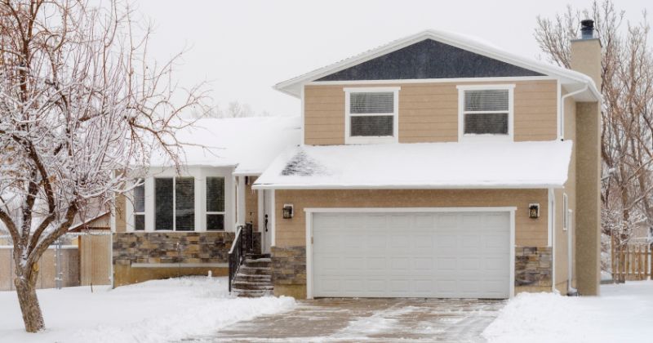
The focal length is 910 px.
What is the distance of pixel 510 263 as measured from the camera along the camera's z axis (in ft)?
64.0

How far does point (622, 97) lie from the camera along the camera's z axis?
34.0m

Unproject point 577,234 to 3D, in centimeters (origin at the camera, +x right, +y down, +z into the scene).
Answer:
(670, 169, 2438)

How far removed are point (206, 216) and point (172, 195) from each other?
1085 mm

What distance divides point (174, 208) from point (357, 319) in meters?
10.1

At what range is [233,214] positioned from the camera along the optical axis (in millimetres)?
24625

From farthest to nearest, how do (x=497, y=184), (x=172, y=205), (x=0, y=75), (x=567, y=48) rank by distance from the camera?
1. (x=567, y=48)
2. (x=172, y=205)
3. (x=497, y=184)
4. (x=0, y=75)

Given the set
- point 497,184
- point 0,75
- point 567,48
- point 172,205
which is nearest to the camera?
point 0,75

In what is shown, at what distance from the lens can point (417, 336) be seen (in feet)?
45.2

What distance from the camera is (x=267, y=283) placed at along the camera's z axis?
70.9 feet

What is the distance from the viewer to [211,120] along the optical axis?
2848 centimetres

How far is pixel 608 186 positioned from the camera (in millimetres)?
34281

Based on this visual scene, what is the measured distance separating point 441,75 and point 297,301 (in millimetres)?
6091

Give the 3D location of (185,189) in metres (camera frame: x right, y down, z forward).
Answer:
(-3.83, 0.50, 24.83)

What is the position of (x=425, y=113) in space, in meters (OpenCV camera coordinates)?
(2.28, -1.34, 20.98)

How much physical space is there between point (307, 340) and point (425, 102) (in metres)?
8.96

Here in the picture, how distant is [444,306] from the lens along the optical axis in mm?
18234

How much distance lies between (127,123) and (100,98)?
0.64 m

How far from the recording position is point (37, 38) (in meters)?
14.4

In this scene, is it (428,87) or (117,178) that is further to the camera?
(428,87)

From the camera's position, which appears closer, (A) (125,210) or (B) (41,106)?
(B) (41,106)

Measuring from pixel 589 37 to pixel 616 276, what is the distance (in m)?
9.26

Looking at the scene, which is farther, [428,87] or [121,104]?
[428,87]
